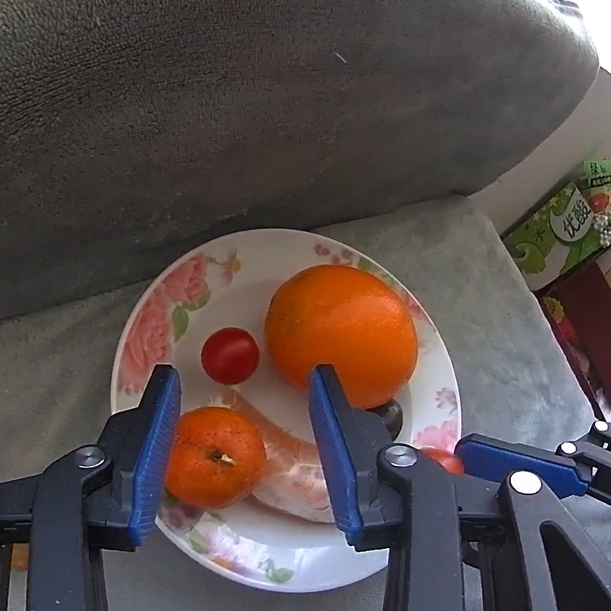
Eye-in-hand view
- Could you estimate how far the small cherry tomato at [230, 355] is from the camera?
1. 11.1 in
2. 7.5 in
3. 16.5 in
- 2
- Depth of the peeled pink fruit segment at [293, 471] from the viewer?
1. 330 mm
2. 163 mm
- 2
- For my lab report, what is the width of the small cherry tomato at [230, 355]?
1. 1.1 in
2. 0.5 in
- 1
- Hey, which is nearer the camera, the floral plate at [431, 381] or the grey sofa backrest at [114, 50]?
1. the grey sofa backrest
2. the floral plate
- 1
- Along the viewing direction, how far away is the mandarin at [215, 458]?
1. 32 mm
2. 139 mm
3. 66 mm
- 2
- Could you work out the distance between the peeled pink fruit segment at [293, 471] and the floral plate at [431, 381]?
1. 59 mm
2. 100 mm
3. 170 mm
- 2
